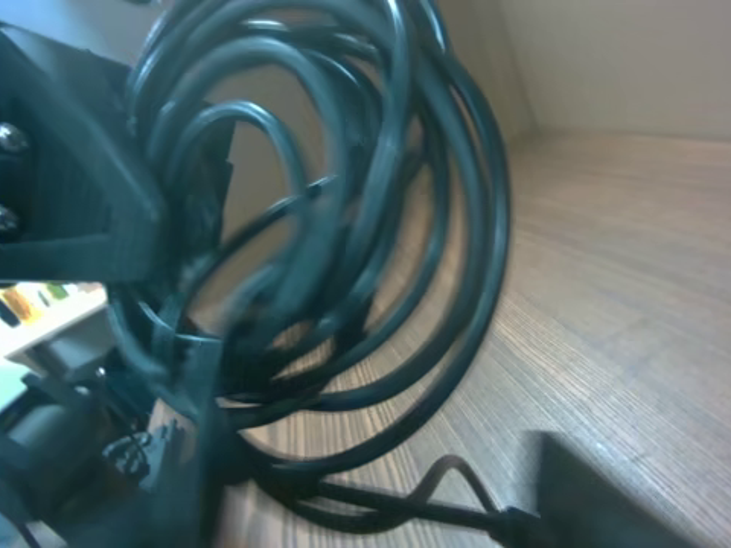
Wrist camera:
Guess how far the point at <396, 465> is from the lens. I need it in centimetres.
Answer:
~38.5 cm.
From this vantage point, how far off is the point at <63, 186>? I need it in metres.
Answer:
~0.118 m.
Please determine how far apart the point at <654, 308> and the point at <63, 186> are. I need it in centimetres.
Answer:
~41.8 cm.
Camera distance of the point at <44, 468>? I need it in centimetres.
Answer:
~37.5 cm.
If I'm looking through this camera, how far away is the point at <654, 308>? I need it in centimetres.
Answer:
~39.5 cm.
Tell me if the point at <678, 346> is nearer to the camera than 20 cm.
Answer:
Nope.
